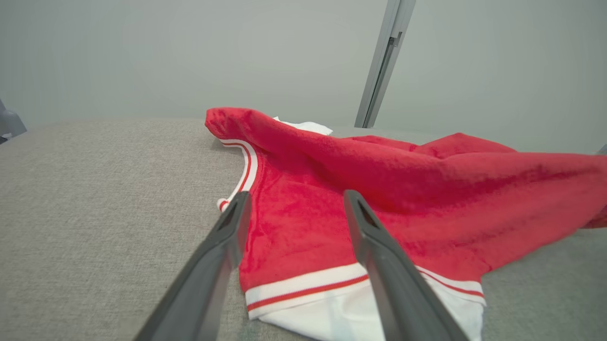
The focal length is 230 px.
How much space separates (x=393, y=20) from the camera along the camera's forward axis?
1.832 feet

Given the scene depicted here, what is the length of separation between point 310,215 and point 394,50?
59.7 cm

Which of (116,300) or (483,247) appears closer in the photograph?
(116,300)

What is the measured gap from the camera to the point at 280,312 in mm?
141

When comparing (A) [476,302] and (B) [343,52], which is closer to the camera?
(A) [476,302]

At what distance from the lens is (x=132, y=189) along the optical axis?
0.21 metres

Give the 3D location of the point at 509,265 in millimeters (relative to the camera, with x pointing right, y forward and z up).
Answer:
(175, 193, -72)

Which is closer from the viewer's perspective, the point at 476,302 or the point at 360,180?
the point at 476,302

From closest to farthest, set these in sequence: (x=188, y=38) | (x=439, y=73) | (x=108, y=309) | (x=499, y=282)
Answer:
(x=108, y=309) → (x=499, y=282) → (x=188, y=38) → (x=439, y=73)

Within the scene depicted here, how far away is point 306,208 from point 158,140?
21.9cm

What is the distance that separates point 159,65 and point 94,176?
0.47m

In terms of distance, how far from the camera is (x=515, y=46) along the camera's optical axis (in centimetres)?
61.3

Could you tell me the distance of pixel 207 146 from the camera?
292 millimetres

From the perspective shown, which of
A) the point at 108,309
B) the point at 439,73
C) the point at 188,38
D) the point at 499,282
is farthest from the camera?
the point at 439,73

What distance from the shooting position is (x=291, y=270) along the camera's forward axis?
0.16m

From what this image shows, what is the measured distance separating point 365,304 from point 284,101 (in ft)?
1.95

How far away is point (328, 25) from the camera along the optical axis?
54.9cm

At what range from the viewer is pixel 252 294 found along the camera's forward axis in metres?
0.15

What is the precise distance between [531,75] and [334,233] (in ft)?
2.91

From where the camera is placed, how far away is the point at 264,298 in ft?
0.47

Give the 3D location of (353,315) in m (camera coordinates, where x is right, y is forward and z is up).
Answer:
(0.030, 0.142, -0.082)

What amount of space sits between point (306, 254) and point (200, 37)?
23.23 inches

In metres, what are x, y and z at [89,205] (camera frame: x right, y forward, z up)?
(-0.184, 0.194, -0.021)
